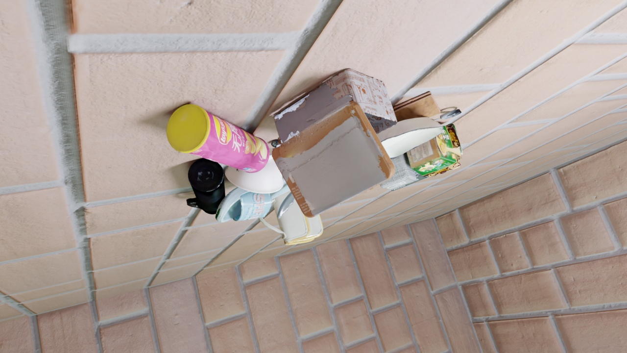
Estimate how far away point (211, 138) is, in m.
0.703
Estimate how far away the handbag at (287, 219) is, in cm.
126.5
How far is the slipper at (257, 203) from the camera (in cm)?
104.5
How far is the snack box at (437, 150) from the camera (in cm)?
109.2
